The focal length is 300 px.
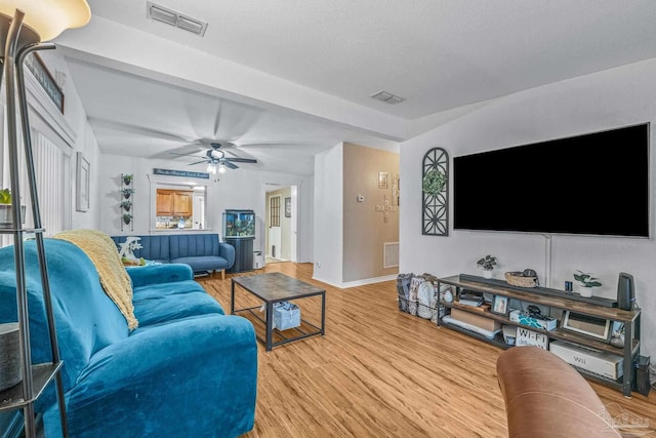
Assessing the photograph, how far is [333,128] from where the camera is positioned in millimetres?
3895

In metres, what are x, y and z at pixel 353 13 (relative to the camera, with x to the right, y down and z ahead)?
(0.16, -1.29, 1.86)

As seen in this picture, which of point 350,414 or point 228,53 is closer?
point 350,414

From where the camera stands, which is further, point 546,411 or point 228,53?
point 228,53

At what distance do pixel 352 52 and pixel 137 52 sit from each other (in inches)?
61.1

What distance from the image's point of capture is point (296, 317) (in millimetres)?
2914

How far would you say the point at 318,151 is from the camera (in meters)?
5.30

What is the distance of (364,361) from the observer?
94.2 inches

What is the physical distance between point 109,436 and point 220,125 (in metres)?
3.39

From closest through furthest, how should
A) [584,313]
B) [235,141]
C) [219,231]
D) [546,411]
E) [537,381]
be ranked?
[546,411]
[537,381]
[584,313]
[235,141]
[219,231]

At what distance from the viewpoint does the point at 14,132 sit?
0.81 m

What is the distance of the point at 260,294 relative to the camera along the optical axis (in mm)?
2682

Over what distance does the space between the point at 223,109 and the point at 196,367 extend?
9.08 ft

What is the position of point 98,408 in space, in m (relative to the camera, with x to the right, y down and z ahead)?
(-0.87, 0.72, 1.12)

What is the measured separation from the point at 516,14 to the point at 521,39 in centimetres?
31

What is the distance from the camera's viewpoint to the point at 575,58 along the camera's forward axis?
230 cm

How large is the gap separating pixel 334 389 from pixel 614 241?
248 cm

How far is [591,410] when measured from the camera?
2.17ft

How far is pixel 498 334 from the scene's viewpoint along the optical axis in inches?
109

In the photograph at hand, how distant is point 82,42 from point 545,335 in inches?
157

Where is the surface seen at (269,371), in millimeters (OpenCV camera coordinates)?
(-444, 1151, 2230)

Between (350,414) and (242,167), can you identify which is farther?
(242,167)

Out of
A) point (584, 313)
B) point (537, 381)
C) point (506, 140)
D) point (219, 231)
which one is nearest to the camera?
point (537, 381)
